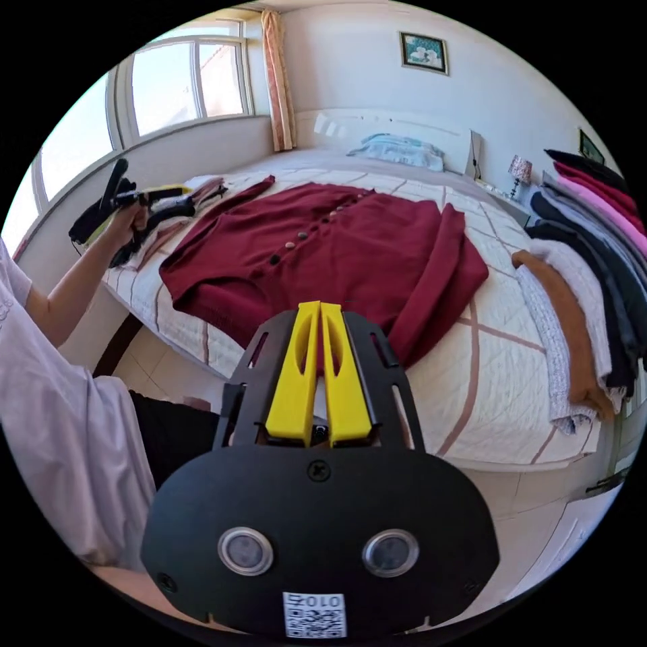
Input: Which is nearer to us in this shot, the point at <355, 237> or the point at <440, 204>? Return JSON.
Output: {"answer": "point at <355, 237>"}
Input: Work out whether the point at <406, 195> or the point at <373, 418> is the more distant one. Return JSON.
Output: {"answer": "point at <406, 195>"}
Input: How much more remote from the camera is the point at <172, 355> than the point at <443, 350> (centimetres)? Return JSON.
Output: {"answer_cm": 78.7}
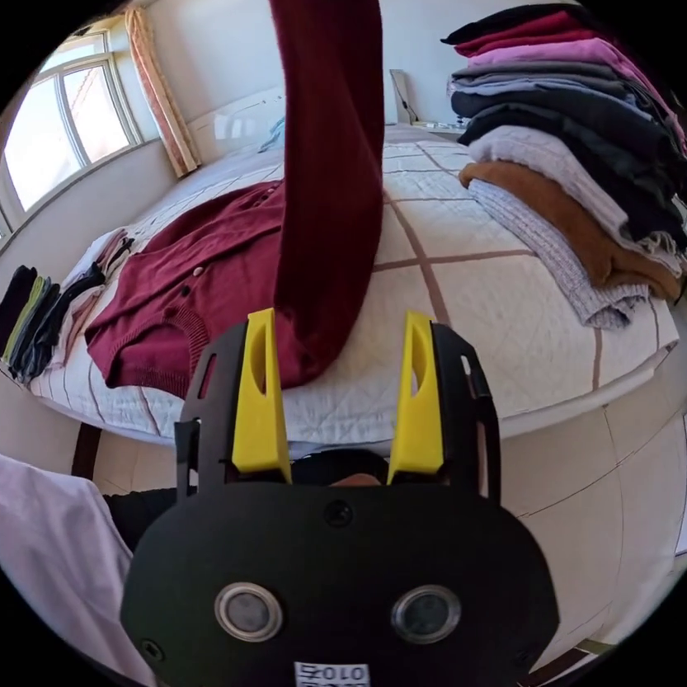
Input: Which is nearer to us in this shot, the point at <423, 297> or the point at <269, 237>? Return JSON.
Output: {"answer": "point at <423, 297>"}
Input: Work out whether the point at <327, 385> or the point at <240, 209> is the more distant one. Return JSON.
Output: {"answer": "point at <240, 209>"}
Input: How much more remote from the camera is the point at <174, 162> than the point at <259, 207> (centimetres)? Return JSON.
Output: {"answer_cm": 101.6}
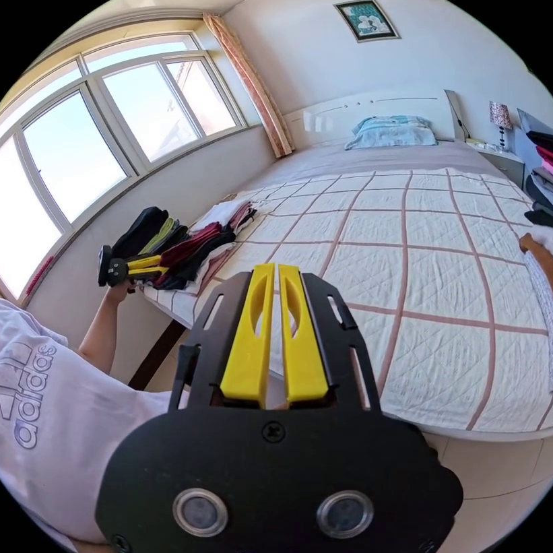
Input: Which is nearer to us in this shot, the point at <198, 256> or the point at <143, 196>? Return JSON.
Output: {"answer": "point at <198, 256>"}
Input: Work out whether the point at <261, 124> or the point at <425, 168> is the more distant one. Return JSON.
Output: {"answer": "point at <261, 124>"}
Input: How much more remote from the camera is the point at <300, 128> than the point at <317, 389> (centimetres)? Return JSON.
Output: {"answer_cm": 208.6}
